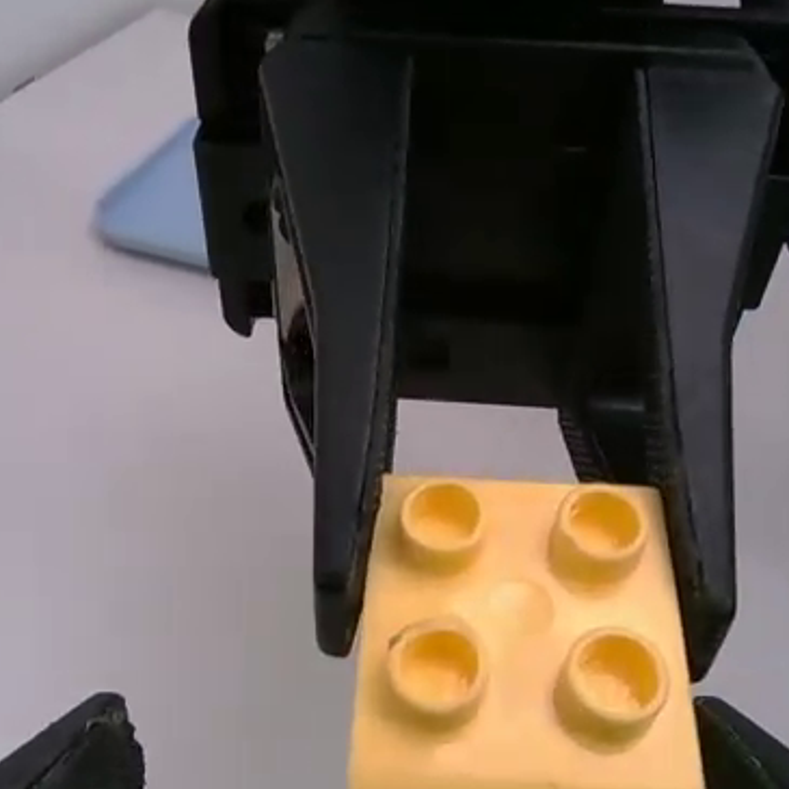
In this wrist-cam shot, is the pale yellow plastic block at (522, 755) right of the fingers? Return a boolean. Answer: True
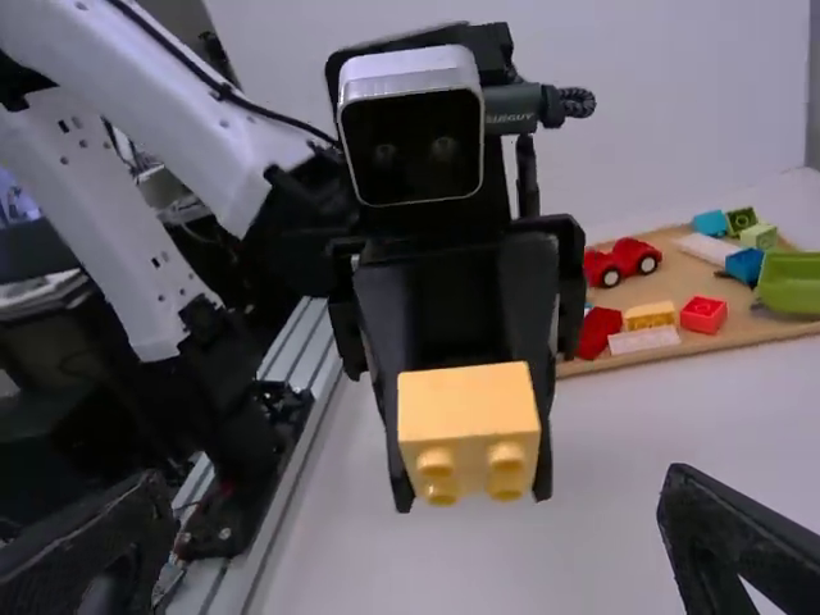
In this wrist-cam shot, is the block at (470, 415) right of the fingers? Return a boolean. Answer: True
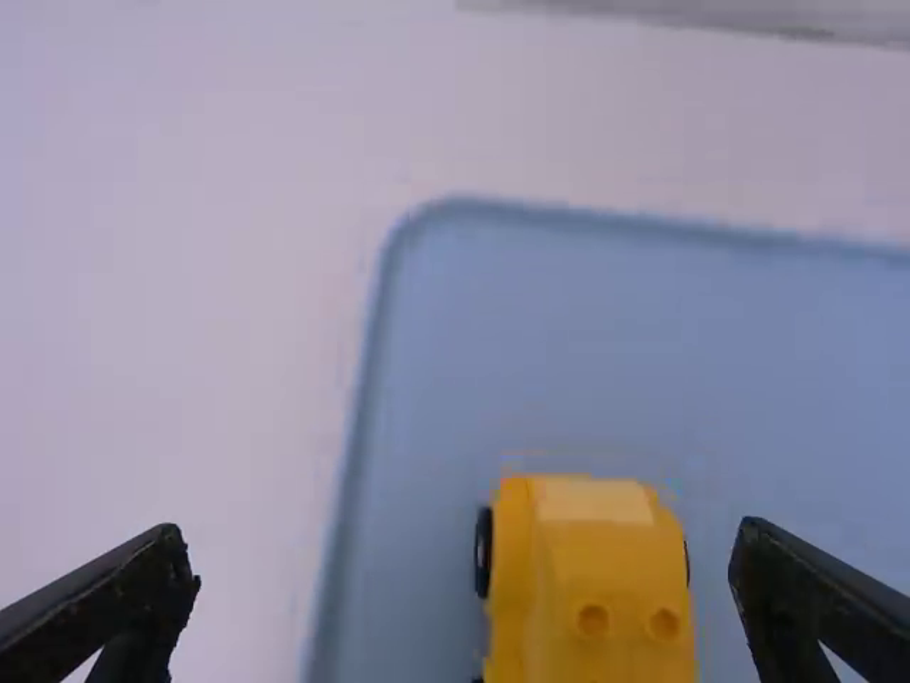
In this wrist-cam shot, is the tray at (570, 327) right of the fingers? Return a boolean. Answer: True
